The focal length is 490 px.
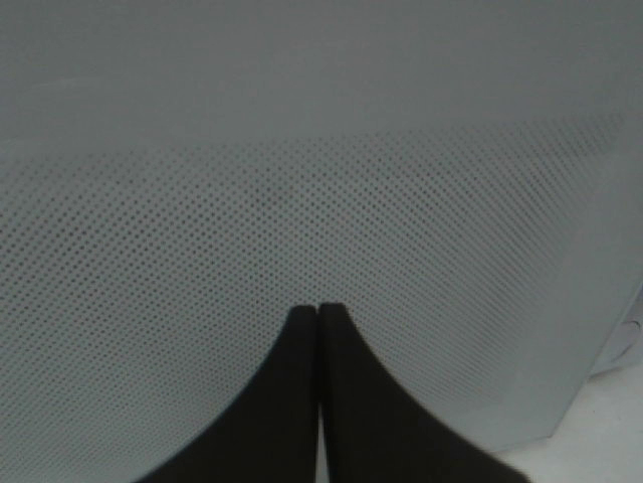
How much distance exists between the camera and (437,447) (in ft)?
0.211

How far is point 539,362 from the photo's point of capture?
0.785ft

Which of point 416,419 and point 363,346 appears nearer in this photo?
point 416,419

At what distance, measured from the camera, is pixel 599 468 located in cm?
27.3

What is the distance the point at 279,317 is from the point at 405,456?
0.121 meters

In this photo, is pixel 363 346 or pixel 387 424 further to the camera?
pixel 363 346

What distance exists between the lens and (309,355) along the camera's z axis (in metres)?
0.093

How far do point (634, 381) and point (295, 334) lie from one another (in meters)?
0.313

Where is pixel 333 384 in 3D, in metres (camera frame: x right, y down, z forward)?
(0.002, 0.028, 0.084)

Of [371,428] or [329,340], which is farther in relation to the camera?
[329,340]

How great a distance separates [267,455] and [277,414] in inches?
0.43

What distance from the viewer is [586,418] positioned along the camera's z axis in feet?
0.980

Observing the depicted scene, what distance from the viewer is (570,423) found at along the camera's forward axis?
29.5 centimetres

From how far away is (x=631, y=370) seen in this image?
0.328 meters

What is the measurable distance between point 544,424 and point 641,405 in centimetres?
8.8

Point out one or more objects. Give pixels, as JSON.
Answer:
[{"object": "microwave door", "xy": [302, 181]}]

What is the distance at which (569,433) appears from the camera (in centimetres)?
29.0

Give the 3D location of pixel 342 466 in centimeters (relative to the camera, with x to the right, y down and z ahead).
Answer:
(0.3, 3.0, 6.1)
